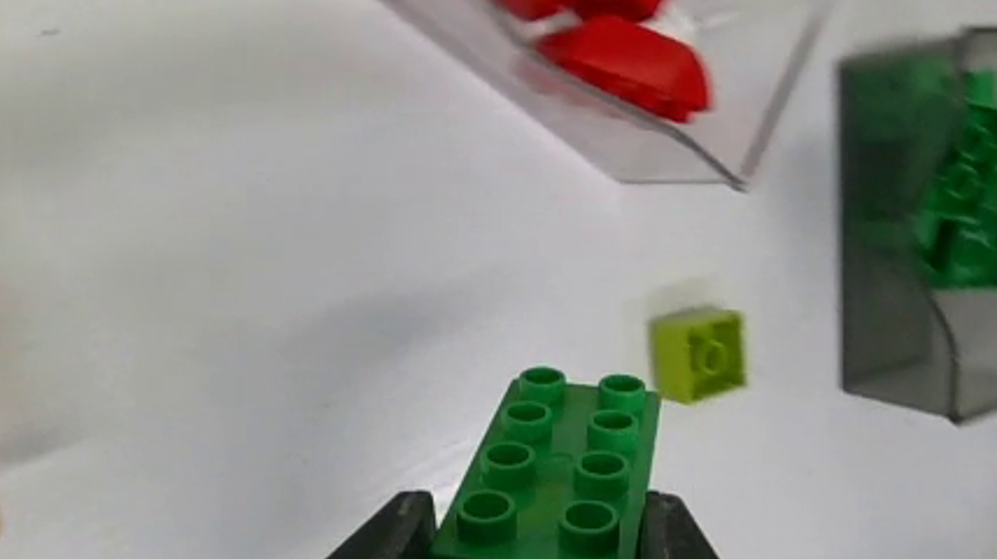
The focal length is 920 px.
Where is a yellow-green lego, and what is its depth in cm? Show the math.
Position in the image: (697, 348)
Opposite edges: (694, 308), (701, 399)
Apparent size = sqrt((701 - 694)^2 + (399 - 308)^2) = 91 px
True size: about 3.6 cm
Depth = focal length * true size / apparent size = 920 * 3.6 / 91 = 36.4 cm
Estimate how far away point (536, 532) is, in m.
0.142
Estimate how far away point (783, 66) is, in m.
0.386
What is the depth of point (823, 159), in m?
0.408
